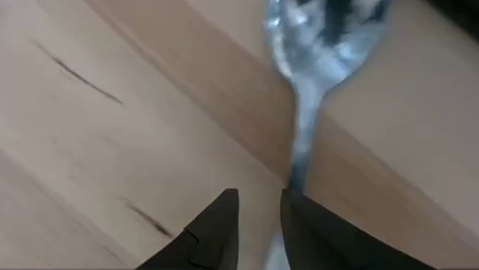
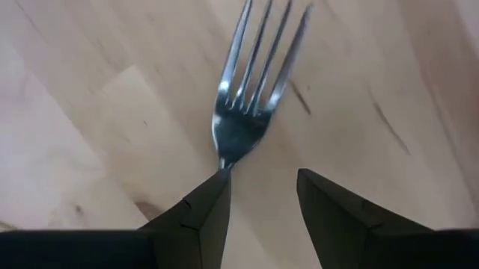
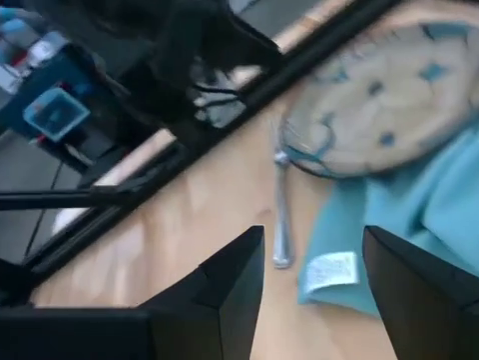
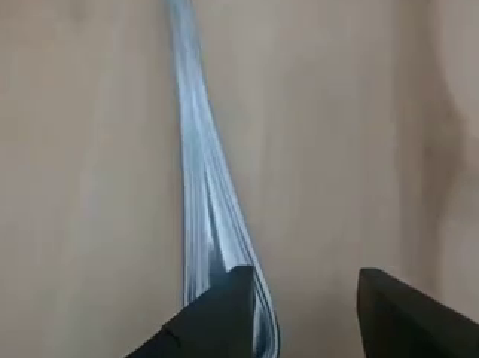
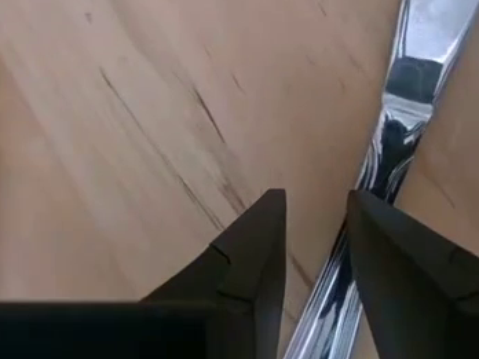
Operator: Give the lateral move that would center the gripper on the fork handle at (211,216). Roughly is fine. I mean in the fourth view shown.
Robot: Left by 2cm.
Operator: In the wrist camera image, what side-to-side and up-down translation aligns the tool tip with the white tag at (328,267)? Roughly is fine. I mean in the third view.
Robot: Right by 2cm and down by 8cm.
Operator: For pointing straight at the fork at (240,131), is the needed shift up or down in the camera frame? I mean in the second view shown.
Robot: Up.
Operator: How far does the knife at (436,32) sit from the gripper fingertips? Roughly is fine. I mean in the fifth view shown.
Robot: About 5cm.
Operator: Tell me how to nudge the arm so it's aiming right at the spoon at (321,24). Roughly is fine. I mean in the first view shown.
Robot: Right by 2cm and up by 6cm.
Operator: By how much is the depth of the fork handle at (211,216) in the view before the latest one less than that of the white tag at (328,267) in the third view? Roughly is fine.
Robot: 10cm.
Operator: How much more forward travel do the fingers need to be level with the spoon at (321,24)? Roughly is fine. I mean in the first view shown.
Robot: About 2cm.
